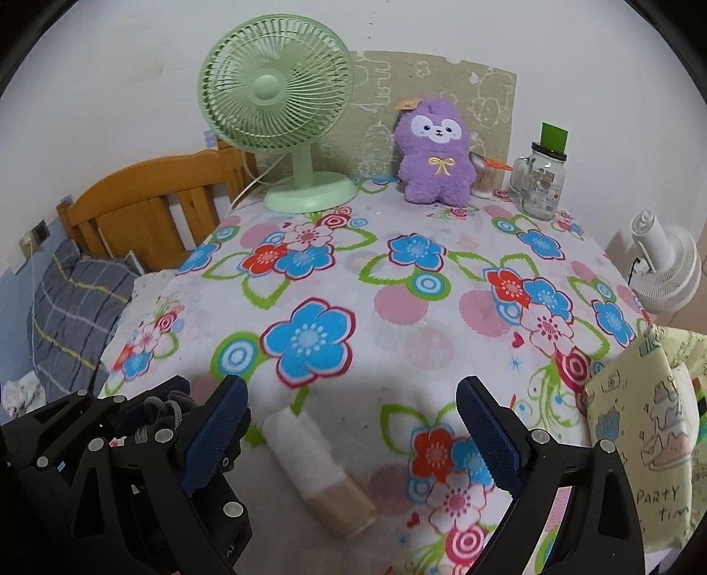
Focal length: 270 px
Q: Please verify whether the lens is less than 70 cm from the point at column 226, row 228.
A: Yes
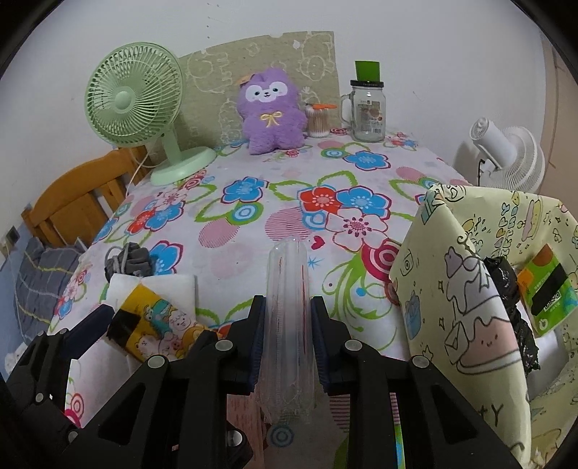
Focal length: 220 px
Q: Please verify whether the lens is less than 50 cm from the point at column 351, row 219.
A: Yes
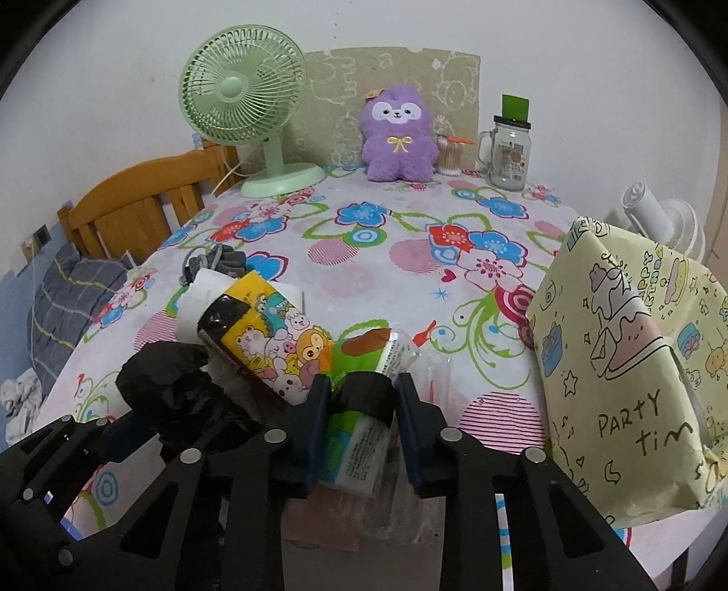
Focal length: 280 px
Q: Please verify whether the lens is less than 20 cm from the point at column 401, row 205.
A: No
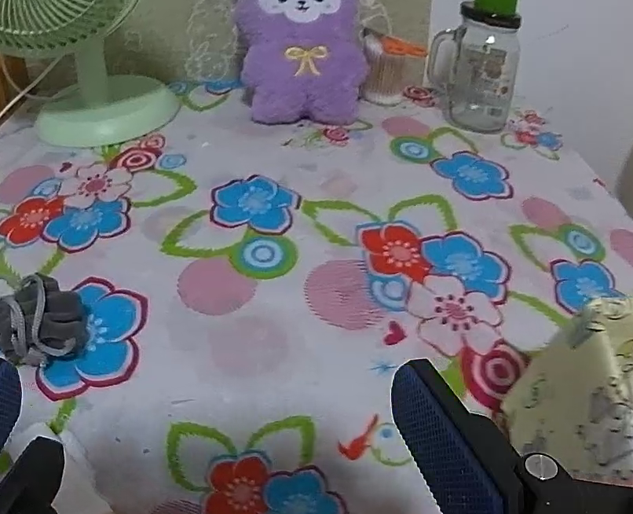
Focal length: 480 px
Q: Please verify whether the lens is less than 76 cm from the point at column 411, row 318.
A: Yes
